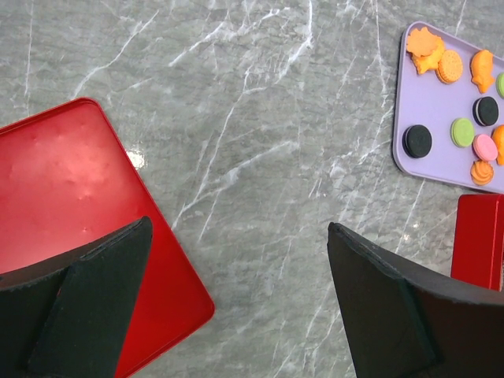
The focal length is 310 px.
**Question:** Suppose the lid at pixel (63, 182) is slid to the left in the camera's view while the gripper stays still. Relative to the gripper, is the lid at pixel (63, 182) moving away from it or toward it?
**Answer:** away from it

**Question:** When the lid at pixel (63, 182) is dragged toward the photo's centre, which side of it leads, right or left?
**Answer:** right

